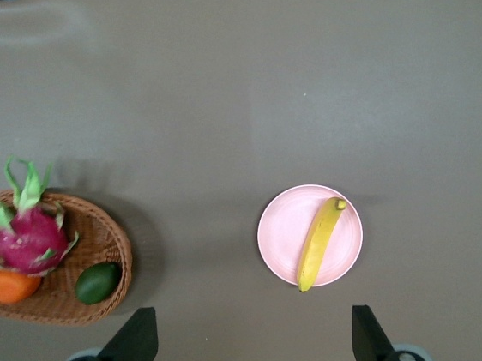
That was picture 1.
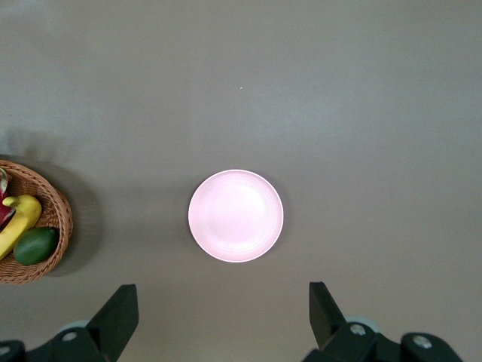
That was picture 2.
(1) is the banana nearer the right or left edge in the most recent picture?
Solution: left
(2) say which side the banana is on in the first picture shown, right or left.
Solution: right
